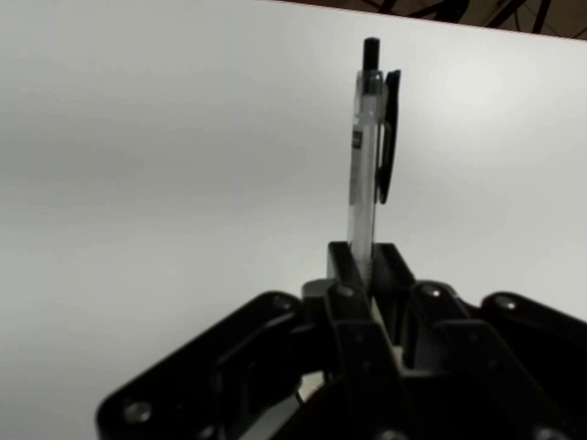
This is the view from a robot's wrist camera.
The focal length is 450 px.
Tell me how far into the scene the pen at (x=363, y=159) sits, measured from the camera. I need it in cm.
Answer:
Around 16.7 centimeters.
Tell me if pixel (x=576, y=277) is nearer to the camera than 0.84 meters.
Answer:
Yes
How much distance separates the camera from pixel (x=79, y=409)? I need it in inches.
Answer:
13.3 inches, roughly.
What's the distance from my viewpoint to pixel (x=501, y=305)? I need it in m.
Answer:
Estimated at 0.120 meters.
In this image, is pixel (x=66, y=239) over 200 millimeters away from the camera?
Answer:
Yes
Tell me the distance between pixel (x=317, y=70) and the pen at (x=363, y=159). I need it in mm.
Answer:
Around 259 millimeters.
